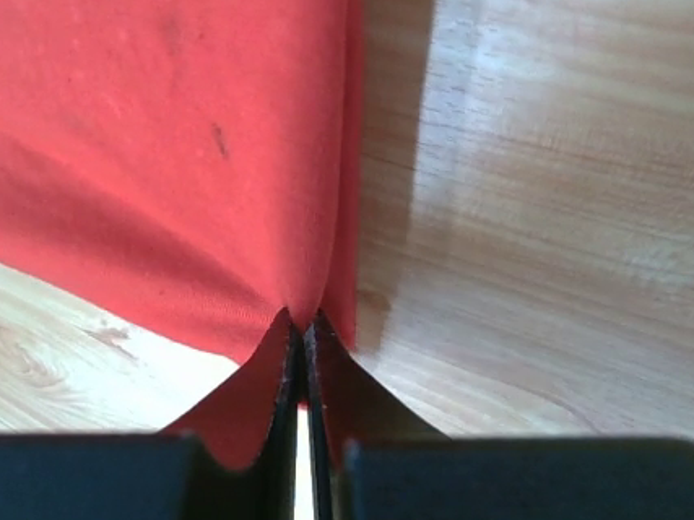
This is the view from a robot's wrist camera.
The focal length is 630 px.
The actual distance between the spot at column 101, row 244 and the spot at column 490, row 337 is close to 10.1 cm.
Of the spot at column 202, row 244 and the spot at column 155, row 415, the shallower in depth is the spot at column 202, row 244.
The range from the camera to the spot at column 34, row 184 is 16.9 cm.
The spot at column 101, row 244 lies at roughly 16.3 cm from the camera.
In this image, the depth of the spot at column 582, row 86 is roughly 10.8 cm.
The distance of the spot at column 34, row 184 from the spot at column 582, row 86 is about 14.1 cm.
